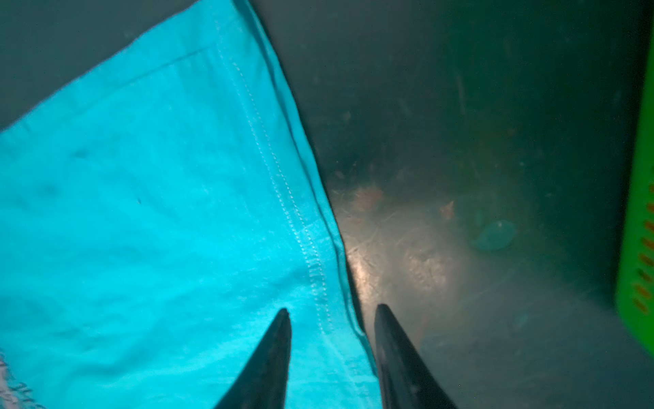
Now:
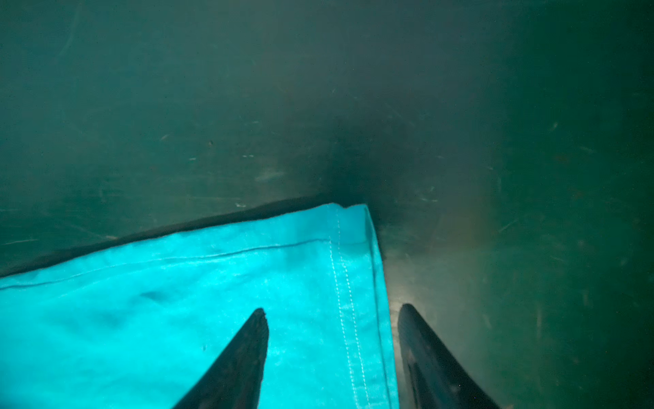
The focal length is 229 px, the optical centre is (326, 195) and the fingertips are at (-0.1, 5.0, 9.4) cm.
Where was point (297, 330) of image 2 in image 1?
[218, 161]
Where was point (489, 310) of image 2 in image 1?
[404, 90]
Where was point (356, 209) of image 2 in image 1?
out of view
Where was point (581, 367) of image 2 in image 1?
[518, 137]
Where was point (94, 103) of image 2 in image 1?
out of view
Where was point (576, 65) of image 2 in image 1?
out of view
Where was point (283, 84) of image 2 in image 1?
out of view
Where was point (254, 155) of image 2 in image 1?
out of view
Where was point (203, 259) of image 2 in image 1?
[105, 97]
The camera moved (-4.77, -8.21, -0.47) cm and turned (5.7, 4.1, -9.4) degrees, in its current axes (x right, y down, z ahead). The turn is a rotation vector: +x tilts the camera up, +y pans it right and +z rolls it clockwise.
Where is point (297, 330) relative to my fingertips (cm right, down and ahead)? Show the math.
Match in image 1: (218, 161)
Lens distortion: small
Corrected for the turn = (218, 161) rotated by (-5.7, -4.1, 9.4) degrees = (204, 164)
Disparity in y = 164 - 330 = -166 px
Pixels from centre = 164 - 195 = -31 px
Depth = (focal length * move down - pixels from centre * move ahead) / disparity = (229 * (-8.21) - (-31) * (-0.47)) / (-166) = (-1880.09 - 14.57) / (-166) = -1894.66 / (-166) = 11.4 cm
Right of the camera ~ -1.5 cm
Down from the camera ~ 6.3 cm
Offset = (right, down, depth) - fingertips = (-1.5, 6.3, 11.4) - (-0.1, 5.0, 9.4) = (-1.4, 1.3, 2.0) cm
Between the fingers? no
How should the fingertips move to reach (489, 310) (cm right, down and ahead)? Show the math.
Match in image 1: (404, 90)
Lens distortion: small
Corrected for the turn = (404, 90) rotated by (-5.7, -4.1, 9.4) degrees = (397, 130)
Disparity in y = 130 - 310 = -180 px
Pixels from centre = 130 - 195 = -65 px
Depth = (focal length * move down - pixels from centre * move ahead) / disparity = (229 * (-8.21) - (-65) * (-0.47)) / (-180) = (-1880.09 - 30.55) / (-180) = -1910.64 / (-180) = 10.6 cm
Right of the camera ~ 7.5 cm
Down from the camera ~ 5.0 cm
Offset = (right, down, depth) - fingertips = (7.5, 5.0, 10.6) - (-0.1, 5.0, 9.4) = (7.6, 0.0, 1.2) cm
Between the fingers? no
